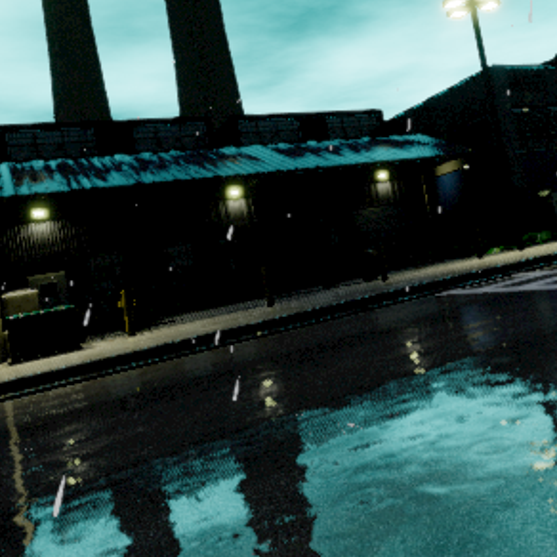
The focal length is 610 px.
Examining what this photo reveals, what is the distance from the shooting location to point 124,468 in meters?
5.28

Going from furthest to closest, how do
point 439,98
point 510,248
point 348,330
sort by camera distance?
1. point 439,98
2. point 510,248
3. point 348,330

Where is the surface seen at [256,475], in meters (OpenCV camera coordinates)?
(-0.09, 1.26, 4.28)

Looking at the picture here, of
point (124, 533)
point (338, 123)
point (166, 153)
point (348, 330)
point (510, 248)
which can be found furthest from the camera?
point (338, 123)

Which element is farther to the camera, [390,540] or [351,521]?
[351,521]

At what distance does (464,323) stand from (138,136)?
1177 inches

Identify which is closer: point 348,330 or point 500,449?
point 500,449

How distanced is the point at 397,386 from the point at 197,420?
1980 millimetres

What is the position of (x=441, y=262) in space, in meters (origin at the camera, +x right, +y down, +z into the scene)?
(8.14, -0.83, 29.15)

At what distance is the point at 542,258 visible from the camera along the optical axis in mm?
16066

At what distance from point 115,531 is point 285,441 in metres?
1.39

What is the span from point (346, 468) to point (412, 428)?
0.72 metres

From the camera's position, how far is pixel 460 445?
386 cm

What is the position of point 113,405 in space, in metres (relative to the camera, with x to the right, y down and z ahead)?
(-1.94, 1.51, 8.43)

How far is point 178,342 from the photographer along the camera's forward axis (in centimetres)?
1260

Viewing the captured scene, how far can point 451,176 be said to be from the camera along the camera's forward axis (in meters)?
36.9

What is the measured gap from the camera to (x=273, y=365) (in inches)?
347

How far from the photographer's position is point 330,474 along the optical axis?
396cm

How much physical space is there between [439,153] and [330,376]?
2756 centimetres

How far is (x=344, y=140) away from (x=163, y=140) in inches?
410

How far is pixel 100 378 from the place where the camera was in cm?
1160

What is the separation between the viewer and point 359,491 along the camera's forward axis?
11.7 feet

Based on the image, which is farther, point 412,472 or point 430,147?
point 430,147
